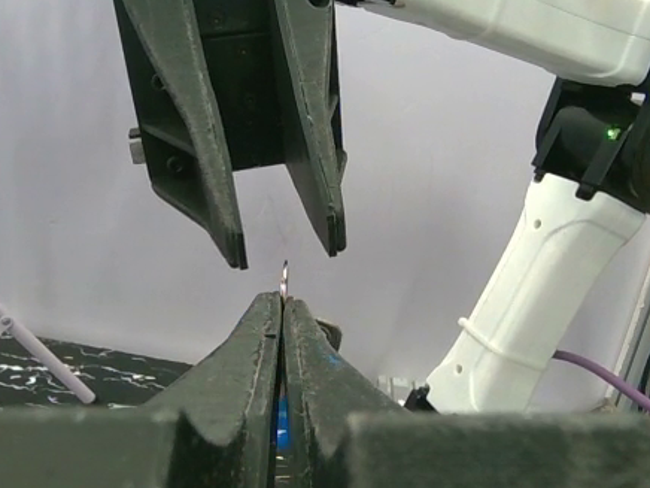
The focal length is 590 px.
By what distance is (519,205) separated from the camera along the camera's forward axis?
685mm

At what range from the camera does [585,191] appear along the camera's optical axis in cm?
38.6

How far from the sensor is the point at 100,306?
76.1 centimetres

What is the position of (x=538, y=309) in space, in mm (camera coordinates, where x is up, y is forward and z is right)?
(-45, 408, 146)

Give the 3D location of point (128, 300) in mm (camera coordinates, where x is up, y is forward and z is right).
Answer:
(-75, 754, -258)

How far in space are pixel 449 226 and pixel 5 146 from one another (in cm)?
55.3

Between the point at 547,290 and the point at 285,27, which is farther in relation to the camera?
the point at 547,290

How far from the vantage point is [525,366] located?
1.377 ft

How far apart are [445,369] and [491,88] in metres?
0.34

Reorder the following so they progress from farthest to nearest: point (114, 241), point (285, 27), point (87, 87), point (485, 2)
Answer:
1. point (114, 241)
2. point (87, 87)
3. point (485, 2)
4. point (285, 27)

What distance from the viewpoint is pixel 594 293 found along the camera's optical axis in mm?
728

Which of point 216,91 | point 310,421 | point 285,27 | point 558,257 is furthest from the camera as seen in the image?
point 558,257

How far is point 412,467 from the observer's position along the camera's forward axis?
0.106 ft

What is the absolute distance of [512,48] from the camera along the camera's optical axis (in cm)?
33.9

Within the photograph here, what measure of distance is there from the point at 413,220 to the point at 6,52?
1.709ft

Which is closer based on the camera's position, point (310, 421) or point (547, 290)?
point (310, 421)

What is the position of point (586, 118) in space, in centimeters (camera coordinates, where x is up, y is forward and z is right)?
(8.3, 39.6, 17.3)

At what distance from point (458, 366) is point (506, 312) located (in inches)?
2.20

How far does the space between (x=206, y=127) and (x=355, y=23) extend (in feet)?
1.71

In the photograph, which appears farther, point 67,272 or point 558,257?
point 67,272

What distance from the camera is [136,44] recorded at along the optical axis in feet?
0.60

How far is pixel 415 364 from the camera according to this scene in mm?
759

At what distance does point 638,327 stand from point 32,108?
77.6 cm
